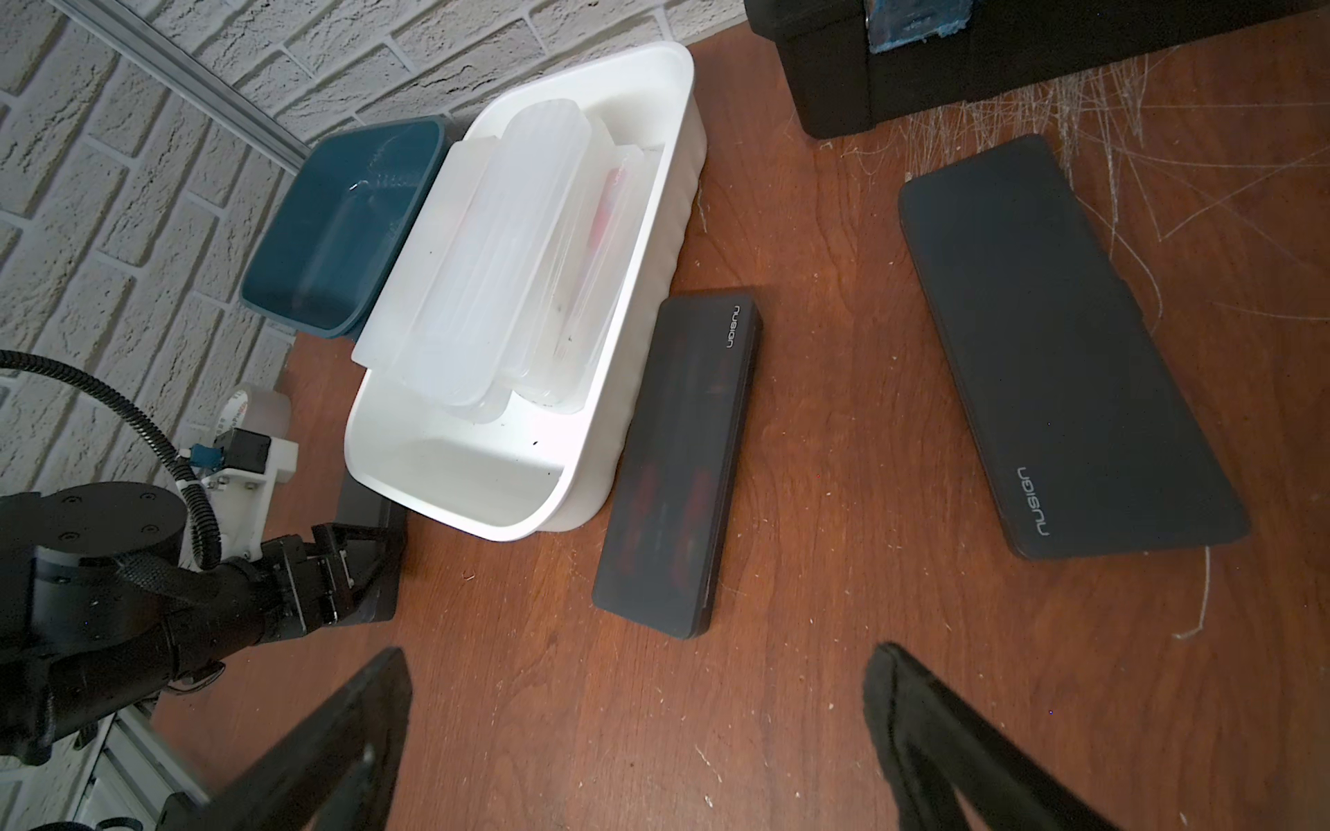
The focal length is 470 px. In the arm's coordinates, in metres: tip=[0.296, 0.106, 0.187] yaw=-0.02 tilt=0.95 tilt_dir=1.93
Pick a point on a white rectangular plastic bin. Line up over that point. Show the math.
White rectangular plastic bin: pixel (510, 477)
Going straight down, the gripper lands at: (801, 639)
Gap right in the picture ≈ -0.210 m
Gap up in the picture ≈ 0.104 m
Picture right, in the arm's axes = (cos(yaw), sin(yaw)) = (cos(-0.02), sin(-0.02)) = (1.000, -0.020)
Picture up, in the arm's axes = (-sin(yaw), cos(yaw)) = (0.020, 1.000)
Move = gap right × picture right + gap up × picture up = -0.210 × (1.000, -0.020) + 0.104 × (0.020, 1.000) = (-0.208, 0.108) m
Target = tip + move = (0.296, 0.106) + (-0.208, 0.108) = (0.088, 0.214) m
Distance to move = √((-0.208)² + 0.108²) = 0.234 m
Lined up to begin with (within 0.02 m)? 0.234 ≥ 0.02, so no
